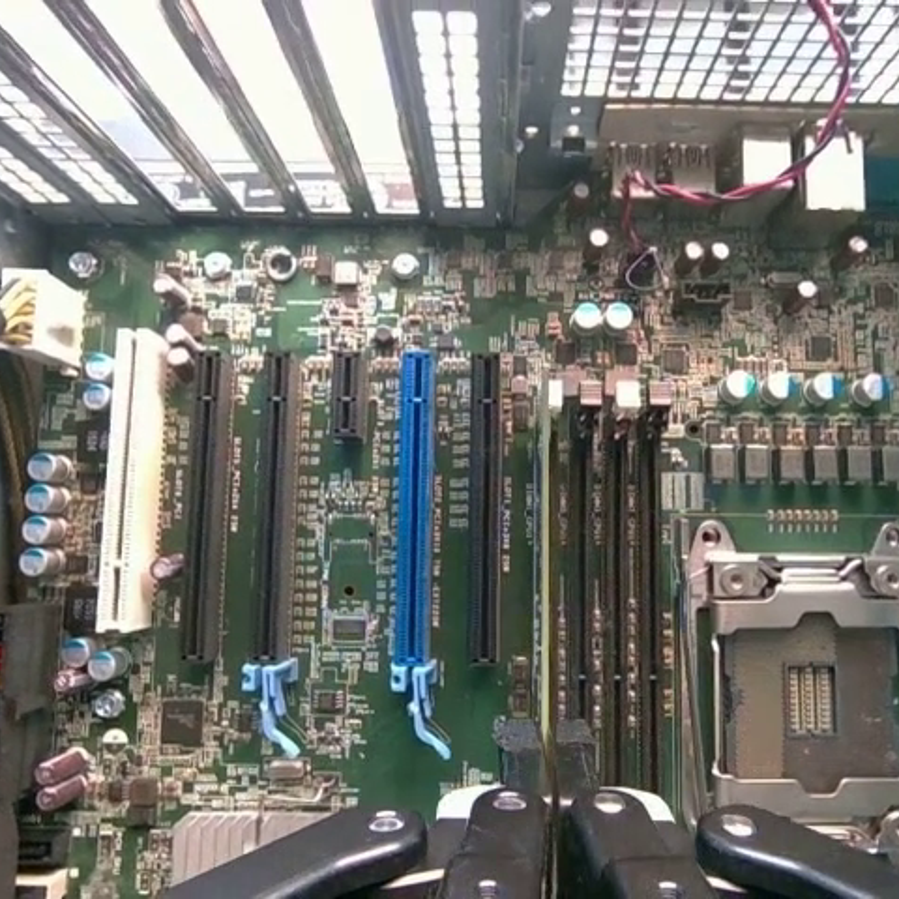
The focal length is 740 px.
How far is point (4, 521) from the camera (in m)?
0.22
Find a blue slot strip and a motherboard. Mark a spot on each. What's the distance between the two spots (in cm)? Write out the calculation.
Blue slot strip: at (412, 673), depth ≈ 20.4 cm
Motherboard: at (476, 486), depth ≈ 21.8 cm
Offset across the image ≈ 5.4 cm
Depth offset = 21.8 - 20.4 = 1.4 cm
Distance = √(offset across the image² + depth offset²) = √(5.4² + 1.4²) = 5.6 cm
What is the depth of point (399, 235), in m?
0.23
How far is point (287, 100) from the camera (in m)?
0.17
